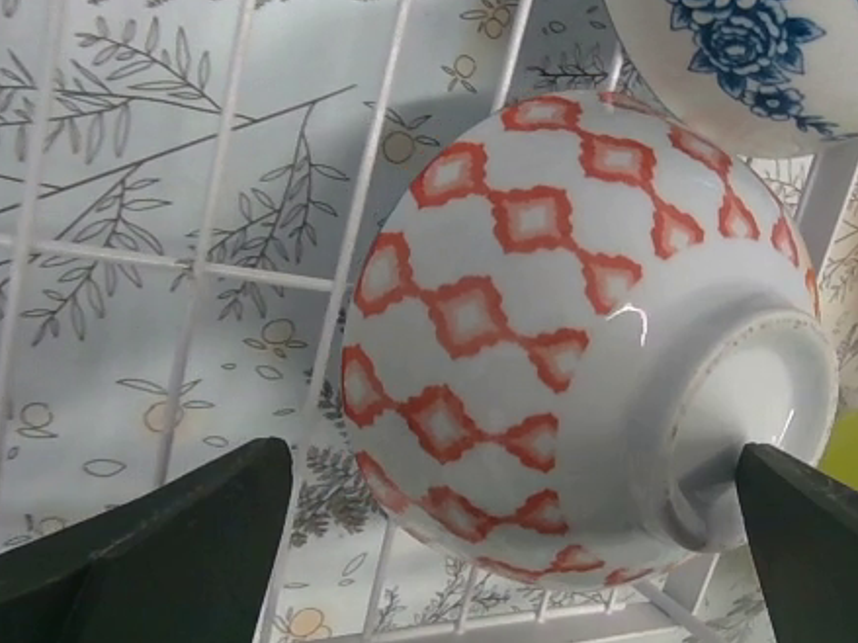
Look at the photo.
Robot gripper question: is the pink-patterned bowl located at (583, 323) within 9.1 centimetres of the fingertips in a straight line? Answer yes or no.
Yes.

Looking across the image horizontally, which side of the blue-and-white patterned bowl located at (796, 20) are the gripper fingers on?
Left.

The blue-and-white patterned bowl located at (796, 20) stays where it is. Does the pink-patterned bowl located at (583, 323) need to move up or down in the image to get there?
Up.

